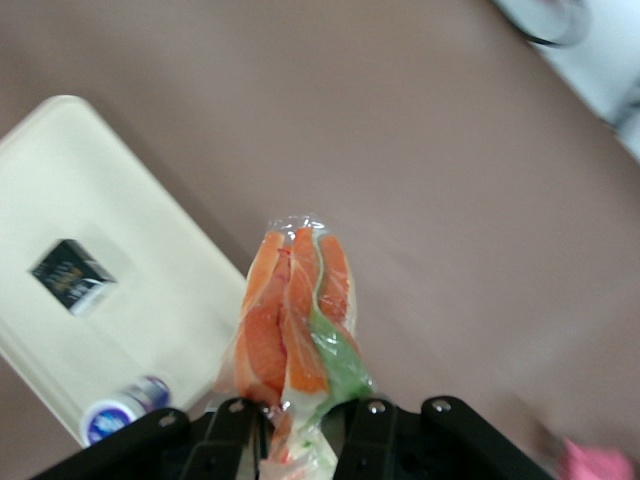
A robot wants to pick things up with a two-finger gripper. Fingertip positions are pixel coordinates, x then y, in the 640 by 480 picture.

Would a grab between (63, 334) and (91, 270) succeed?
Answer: No

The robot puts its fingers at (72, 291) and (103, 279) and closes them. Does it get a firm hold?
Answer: No

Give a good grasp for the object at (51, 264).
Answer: [[51, 298], [123, 272]]

